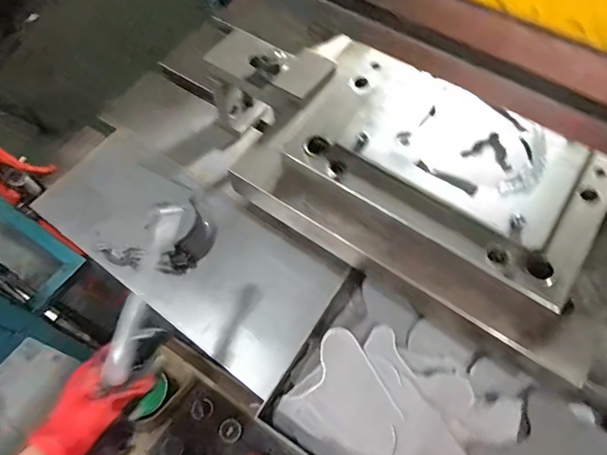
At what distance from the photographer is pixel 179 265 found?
2.053ft

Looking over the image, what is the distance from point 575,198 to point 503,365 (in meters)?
0.21

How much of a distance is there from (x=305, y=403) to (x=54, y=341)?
60.0 centimetres

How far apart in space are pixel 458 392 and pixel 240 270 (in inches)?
13.37

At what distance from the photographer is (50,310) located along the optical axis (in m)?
0.83

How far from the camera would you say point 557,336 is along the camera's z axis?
0.46m

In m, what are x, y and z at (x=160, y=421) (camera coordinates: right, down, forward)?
(-0.200, 0.271, 0.607)

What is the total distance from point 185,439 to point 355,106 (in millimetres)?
497

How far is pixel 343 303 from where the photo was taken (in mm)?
607

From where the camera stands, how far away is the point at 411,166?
481 mm

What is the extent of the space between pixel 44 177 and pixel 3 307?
23.7 centimetres

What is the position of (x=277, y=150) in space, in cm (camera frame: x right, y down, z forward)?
(-3.1, -9.2, 52.2)

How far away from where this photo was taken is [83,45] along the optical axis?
83.9 centimetres

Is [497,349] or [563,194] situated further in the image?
[497,349]

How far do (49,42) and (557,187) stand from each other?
0.85 meters

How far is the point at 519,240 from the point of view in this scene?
17.05 inches

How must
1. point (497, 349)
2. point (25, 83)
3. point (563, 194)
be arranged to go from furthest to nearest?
1. point (25, 83)
2. point (497, 349)
3. point (563, 194)

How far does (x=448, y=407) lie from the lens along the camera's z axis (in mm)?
497

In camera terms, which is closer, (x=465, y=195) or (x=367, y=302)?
(x=465, y=195)

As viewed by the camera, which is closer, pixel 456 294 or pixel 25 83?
pixel 456 294

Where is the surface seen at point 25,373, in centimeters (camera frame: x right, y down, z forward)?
(-85.4, 45.0, 133.2)

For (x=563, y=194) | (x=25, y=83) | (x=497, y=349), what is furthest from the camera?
(x=25, y=83)

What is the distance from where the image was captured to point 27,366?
131.5 cm
